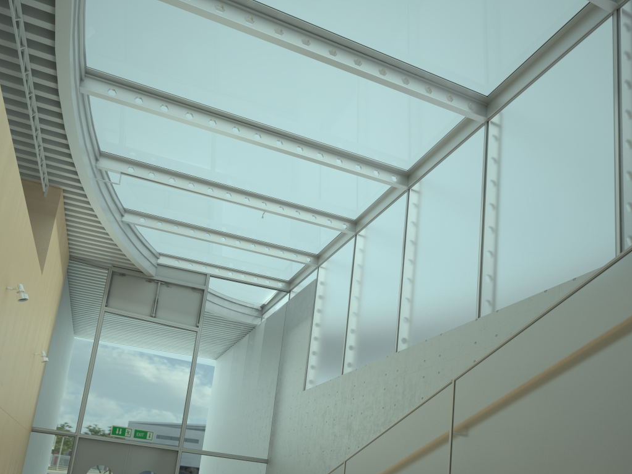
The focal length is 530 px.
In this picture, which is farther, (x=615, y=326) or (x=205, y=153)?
(x=205, y=153)

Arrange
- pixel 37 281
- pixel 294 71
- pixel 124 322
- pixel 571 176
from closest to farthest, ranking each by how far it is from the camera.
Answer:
1. pixel 571 176
2. pixel 294 71
3. pixel 37 281
4. pixel 124 322

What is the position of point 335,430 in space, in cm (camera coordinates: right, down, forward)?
(31, 307, 810)

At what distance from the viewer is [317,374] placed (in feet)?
31.4

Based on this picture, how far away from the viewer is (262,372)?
11.6m

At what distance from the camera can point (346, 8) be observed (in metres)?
6.00

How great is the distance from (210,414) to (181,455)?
1.07m

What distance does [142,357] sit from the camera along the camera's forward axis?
1069cm

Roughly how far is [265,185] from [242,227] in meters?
1.63

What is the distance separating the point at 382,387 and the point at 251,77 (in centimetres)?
418

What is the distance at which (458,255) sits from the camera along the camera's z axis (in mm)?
6551

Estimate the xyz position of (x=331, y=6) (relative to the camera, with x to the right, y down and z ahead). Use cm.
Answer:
(15, -214, 599)

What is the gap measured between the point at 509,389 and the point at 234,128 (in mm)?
5860

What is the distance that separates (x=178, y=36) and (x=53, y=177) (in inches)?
126

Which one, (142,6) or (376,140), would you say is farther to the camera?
(376,140)

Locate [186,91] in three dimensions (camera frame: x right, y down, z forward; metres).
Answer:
(-1.58, -1.69, 7.19)

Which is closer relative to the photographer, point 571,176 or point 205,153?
point 571,176

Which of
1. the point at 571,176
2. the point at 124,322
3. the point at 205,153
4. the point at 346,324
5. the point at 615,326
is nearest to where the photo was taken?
the point at 615,326

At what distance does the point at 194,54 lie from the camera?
666 centimetres

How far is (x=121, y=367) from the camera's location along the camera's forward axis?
10445 mm

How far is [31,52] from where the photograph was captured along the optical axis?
6.06m

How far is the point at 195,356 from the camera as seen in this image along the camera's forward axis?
36.4 ft

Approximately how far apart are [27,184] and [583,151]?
24.2 feet
